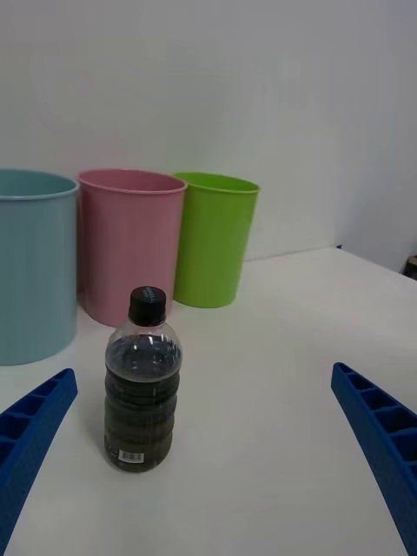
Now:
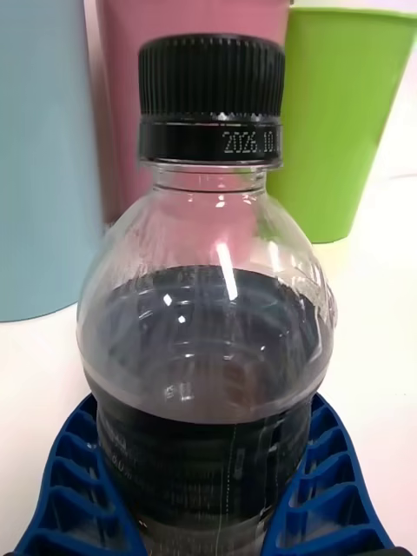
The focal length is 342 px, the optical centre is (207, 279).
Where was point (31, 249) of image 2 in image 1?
[40, 321]
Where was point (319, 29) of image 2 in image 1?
[203, 195]
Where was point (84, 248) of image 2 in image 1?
[68, 317]
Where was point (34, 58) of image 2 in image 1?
[56, 230]
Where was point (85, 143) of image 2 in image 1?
[73, 261]
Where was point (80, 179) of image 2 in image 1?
[69, 280]
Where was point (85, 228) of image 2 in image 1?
[69, 306]
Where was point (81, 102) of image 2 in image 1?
[73, 241]
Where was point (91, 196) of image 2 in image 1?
[73, 287]
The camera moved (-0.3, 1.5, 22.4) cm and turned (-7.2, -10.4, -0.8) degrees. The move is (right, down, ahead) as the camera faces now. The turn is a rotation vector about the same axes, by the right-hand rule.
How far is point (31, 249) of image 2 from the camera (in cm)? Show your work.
Same point in image 1: (40, 321)
Lens distortion: small
With the camera's turn undone = (40, 321) rotated by (7.2, 10.4, 0.8) degrees = (112, 275)
Parallax in x = 112 - 31 = 81 px
Pixels from centre = 112 - 207 = -95 px
Depth = (focal length · move right - pixels from centre · move ahead) / parallax = (342 · (-0.3) - (-95) · 22.4) / 81 = (-102.6 - (-2128)) / 81 = 2025.4 / 81 = 25.0 cm
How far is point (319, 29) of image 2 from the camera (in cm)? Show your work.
Same point in image 1: (203, 195)
Lens distortion: small
With the camera's turn undone = (203, 195) rotated by (7.2, 10.4, 0.8) degrees = (268, 146)
Parallax in y = 146 - 29 = 117 px
Pixels from centre = 146 - 279 = -133 px
Depth = (focal length · move down - pixels from centre · move ahead) / parallax = (342 · 1.5 - (-133) · 22.4) / 117 = (513 - (-2979.2)) / 117 = 3492.2 / 117 = 29.8 cm
